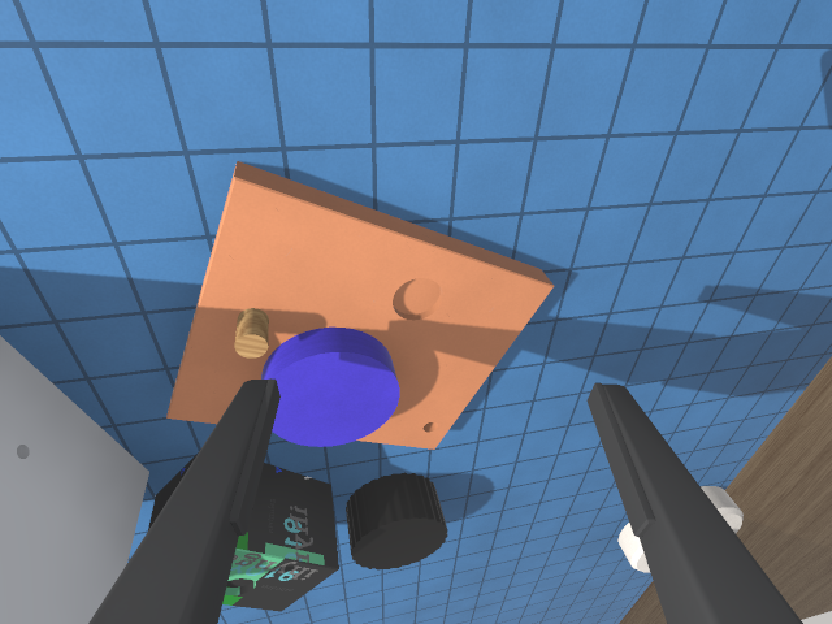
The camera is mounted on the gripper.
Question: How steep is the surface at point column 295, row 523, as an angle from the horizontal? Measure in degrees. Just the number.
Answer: 90

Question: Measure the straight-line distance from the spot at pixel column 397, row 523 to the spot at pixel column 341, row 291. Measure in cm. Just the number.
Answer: 13

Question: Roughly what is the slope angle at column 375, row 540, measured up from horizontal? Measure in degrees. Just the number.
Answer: 0

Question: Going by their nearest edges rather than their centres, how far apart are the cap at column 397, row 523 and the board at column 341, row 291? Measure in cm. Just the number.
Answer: 3

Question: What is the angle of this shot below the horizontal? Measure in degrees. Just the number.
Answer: 50

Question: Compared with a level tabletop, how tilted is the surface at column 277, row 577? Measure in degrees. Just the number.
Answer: 0

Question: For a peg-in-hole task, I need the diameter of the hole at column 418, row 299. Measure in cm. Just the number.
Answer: 2

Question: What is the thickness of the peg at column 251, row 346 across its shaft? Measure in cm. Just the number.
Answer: 1

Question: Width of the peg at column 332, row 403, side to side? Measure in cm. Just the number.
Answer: 5

